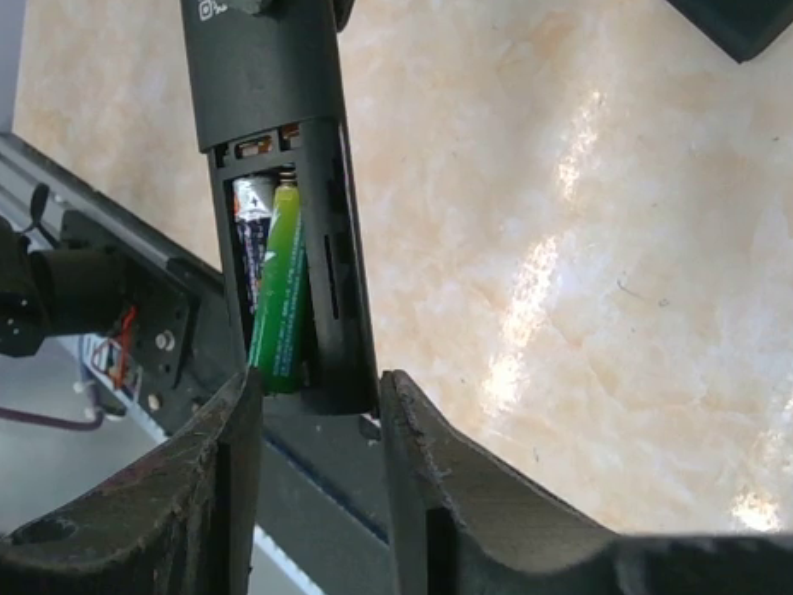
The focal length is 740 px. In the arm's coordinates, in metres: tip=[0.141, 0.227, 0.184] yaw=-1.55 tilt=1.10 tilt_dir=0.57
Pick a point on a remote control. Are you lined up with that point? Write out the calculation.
Remote control: pixel (274, 55)
Spot straight below the gripper: (324, 383)
Gap right in the picture: about -0.006 m
Gap up in the picture: about 0.066 m
Picture right, in the arm's axes = (cos(yaw), sin(yaw)) = (cos(-1.55), sin(-1.55)) = (0.021, -1.000)
Picture up, in the arm's axes = (-sin(yaw), cos(yaw)) = (1.000, 0.021)
Move = gap right * picture right + gap up * picture up = -0.006 * (0.021, -1.000) + 0.066 * (1.000, 0.021) = (0.066, 0.007) m
Target = tip + move = (0.141, 0.227) + (0.066, 0.007) = (0.207, 0.234) m
Length of the move = sqrt(0.066^2 + 0.007^2) = 0.066 m
Lined up (within 0.02 m)? 0.066 >= 0.02, so no
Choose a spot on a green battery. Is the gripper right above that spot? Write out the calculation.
Green battery: pixel (279, 286)
Spot straight below the gripper: (324, 383)
Gap right in the picture: about -0.007 m
Gap up in the picture: about 0.020 m
Picture right, in the arm's axes = (cos(yaw), sin(yaw)) = (cos(-1.55), sin(-1.55)) = (0.021, -1.000)
Picture up, in the arm's axes = (-sin(yaw), cos(yaw)) = (1.000, 0.021)
Move = gap right * picture right + gap up * picture up = -0.007 * (0.021, -1.000) + 0.020 * (1.000, 0.021) = (0.020, 0.007) m
Target = tip + move = (0.141, 0.227) + (0.020, 0.007) = (0.161, 0.234) m
Length of the move = sqrt(0.020^2 + 0.007^2) = 0.021 m
Lined up (within 0.02 m)? 0.021 >= 0.02, so no
